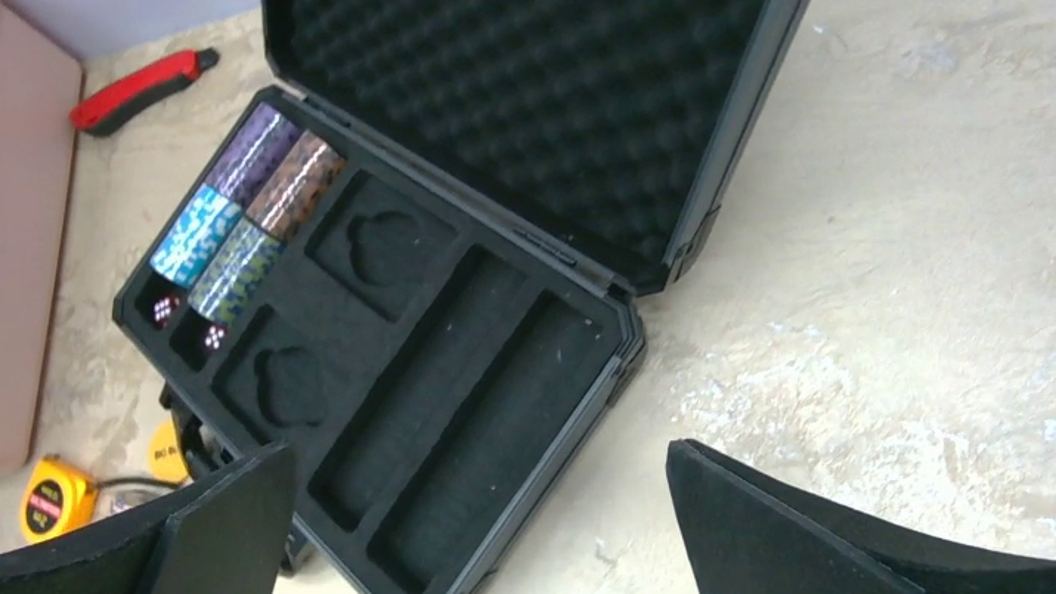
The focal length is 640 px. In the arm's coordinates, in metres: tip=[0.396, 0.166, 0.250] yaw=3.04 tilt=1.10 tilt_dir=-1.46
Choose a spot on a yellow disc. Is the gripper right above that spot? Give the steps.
Yellow disc: at (166, 461)
Where the gripper would land: (648, 479)
Offset right in the image ≈ -0.351 m
Offset up in the image ≈ 0.021 m
Image right, in the arm's axes = (cos(yaw), sin(yaw)) = (cos(3.04), sin(3.04)) = (-0.995, 0.101)
Image up, in the arm's axes = (-sin(yaw), cos(yaw)) = (-0.101, -0.995)
Move = offset right × image right + offset up × image up = -0.351 × (-0.995, 0.101) + 0.021 × (-0.101, -0.995) = (0.347, -0.056) m
New position = tip + move = (0.396, 0.166) + (0.347, -0.056) = (0.743, 0.110) m
Distance to move = √(0.347² + (-0.056)²) = 0.351 m
Lined up (within 0.02 m)? 0.351 ≥ 0.02, so no
